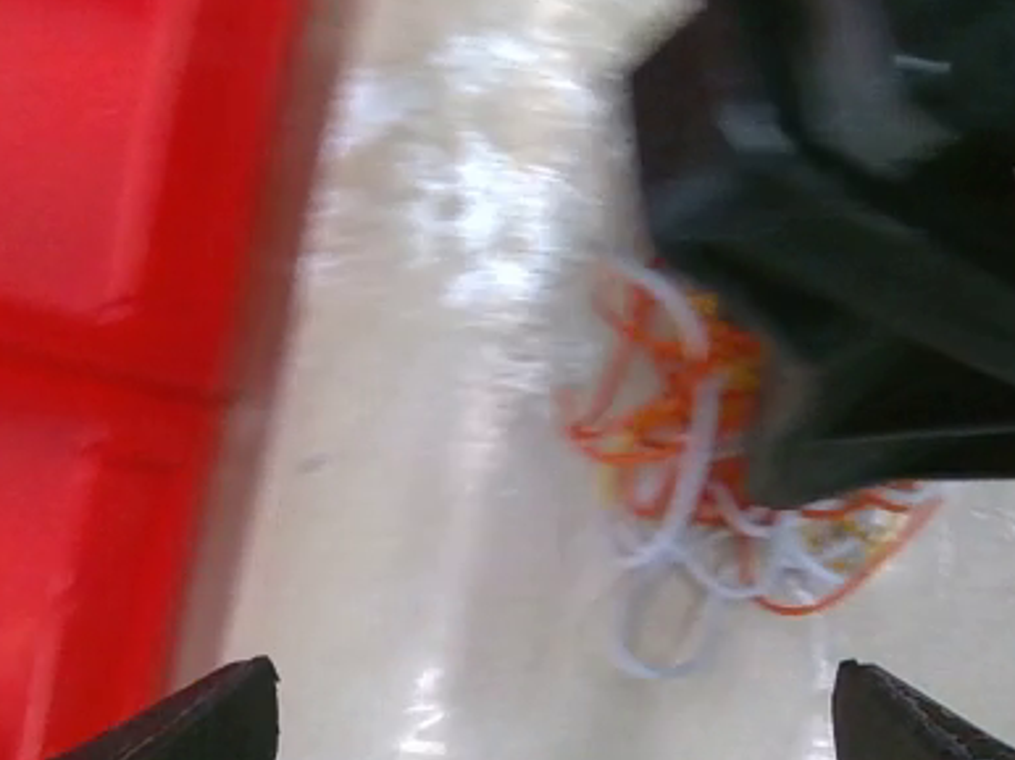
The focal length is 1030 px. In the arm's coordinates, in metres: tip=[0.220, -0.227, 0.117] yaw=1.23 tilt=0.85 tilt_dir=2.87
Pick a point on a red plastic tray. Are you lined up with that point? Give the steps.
Red plastic tray: at (17, 77)
Spot straight below the gripper: (602, 619)
Gap right in the picture ≈ -0.145 m
Gap up in the picture ≈ 0.133 m
Picture right, in the arm's axes = (cos(yaw), sin(yaw)) = (cos(1.23), sin(1.23)) = (0.334, 0.942)
Picture up, in the arm's axes = (-sin(yaw), cos(yaw)) = (-0.942, 0.334)
Move = gap right × picture right + gap up × picture up = -0.145 × (0.334, 0.942) + 0.133 × (-0.942, 0.334) = (-0.174, -0.092) m
New position = tip + move = (0.220, -0.227) + (-0.174, -0.092) = (0.046, -0.319) m
Distance to move = √((-0.174)² + (-0.092)²) = 0.197 m
Lined up (within 0.02 m)? 0.197 ≥ 0.02, so no
